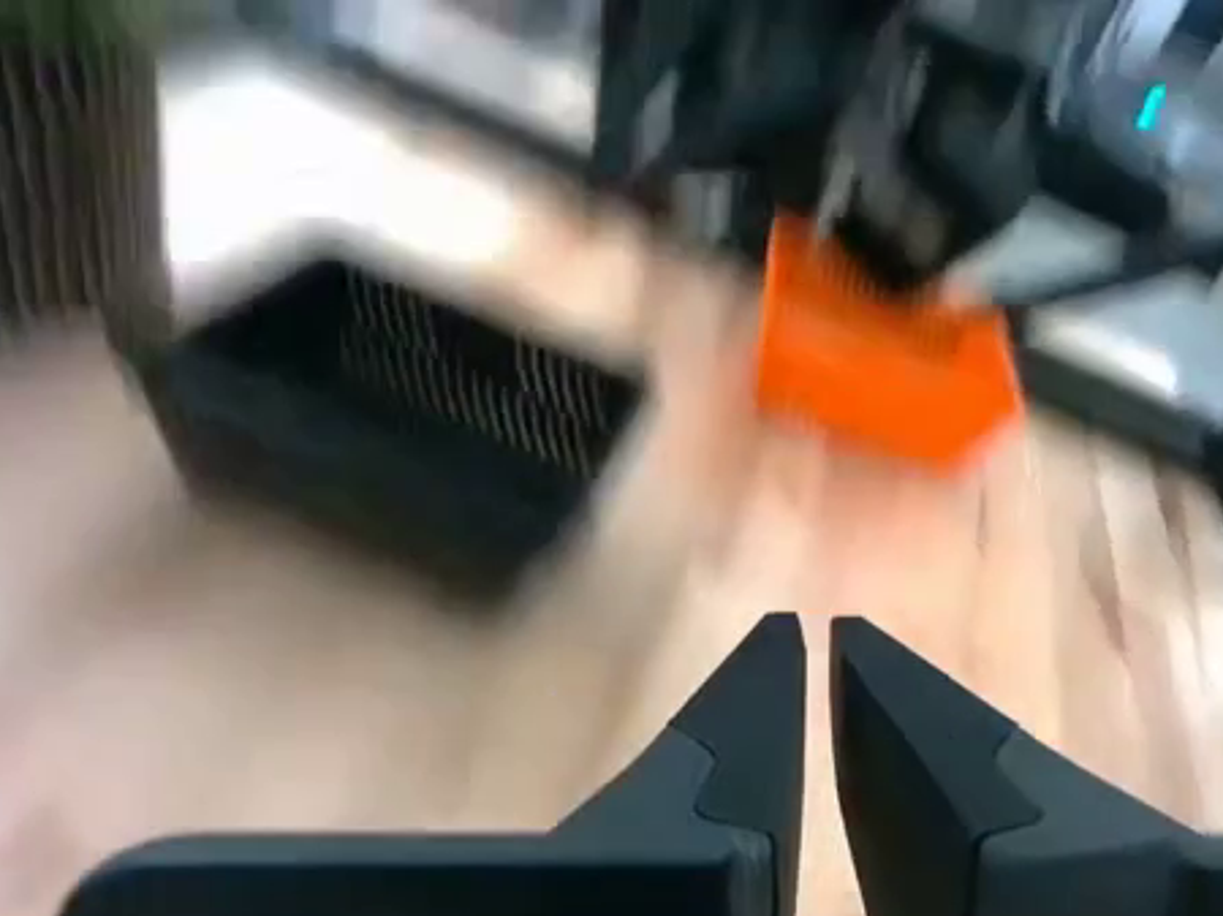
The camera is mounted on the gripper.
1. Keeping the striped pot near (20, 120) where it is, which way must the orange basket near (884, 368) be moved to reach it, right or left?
Left
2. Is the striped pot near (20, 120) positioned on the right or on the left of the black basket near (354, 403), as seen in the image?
Left
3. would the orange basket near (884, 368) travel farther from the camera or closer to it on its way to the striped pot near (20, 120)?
Closer
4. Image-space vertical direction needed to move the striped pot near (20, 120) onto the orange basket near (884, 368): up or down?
Down
